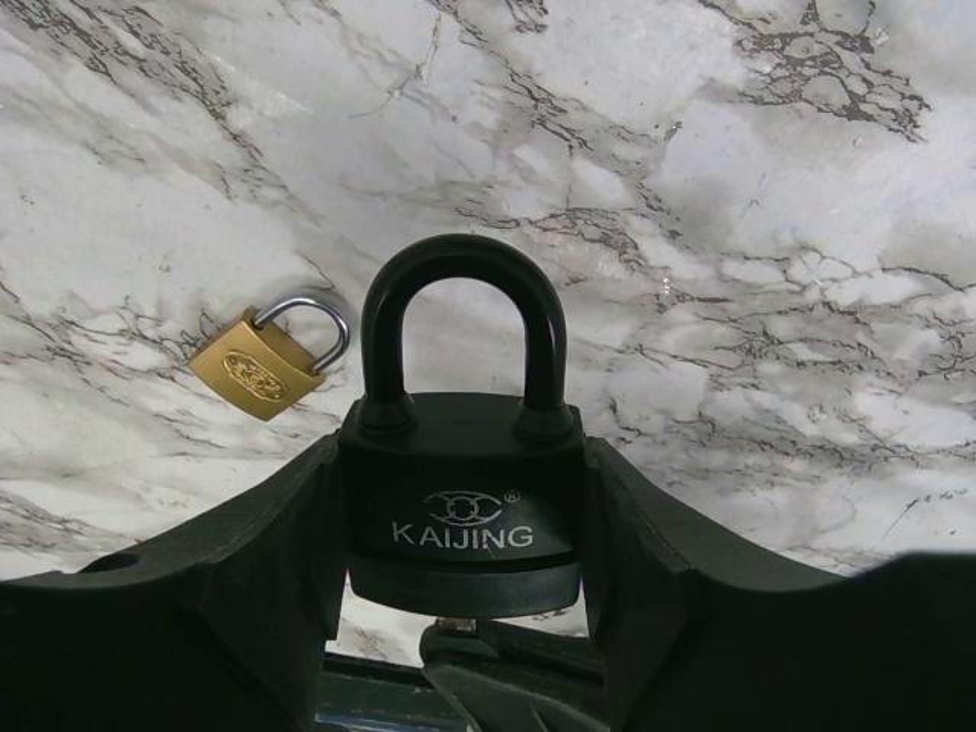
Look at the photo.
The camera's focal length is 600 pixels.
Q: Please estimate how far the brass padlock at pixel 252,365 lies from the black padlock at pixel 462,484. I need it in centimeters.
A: 11.8 cm
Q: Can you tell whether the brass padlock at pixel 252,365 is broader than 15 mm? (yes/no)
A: yes
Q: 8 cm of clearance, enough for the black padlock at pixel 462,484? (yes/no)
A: yes
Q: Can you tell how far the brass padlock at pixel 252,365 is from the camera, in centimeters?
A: 20.9 cm
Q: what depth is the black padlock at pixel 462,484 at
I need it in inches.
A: 4.9 in
